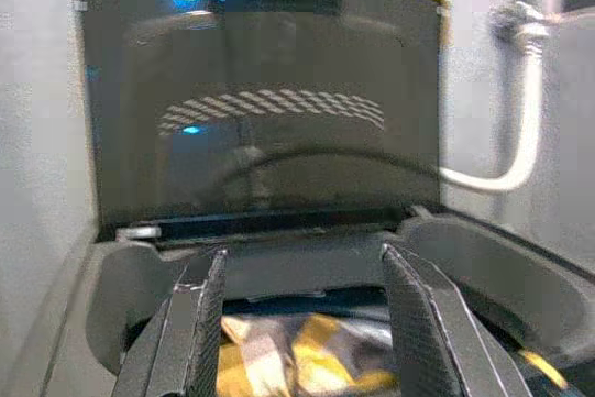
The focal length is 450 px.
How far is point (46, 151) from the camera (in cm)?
60.8
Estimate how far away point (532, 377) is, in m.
0.257
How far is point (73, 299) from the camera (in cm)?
34.4
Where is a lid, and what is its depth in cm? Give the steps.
Pixel: (256, 87)
Endpoints: (90, 100), (437, 76)
Span in the image = √((437 - 90)² + (100 - 76)²) = 348 px
True span ≈ 40.8 cm
Distance from the camera = focal length × true span / span in the image = 450 × 40.8 / 348 = 52.8 cm
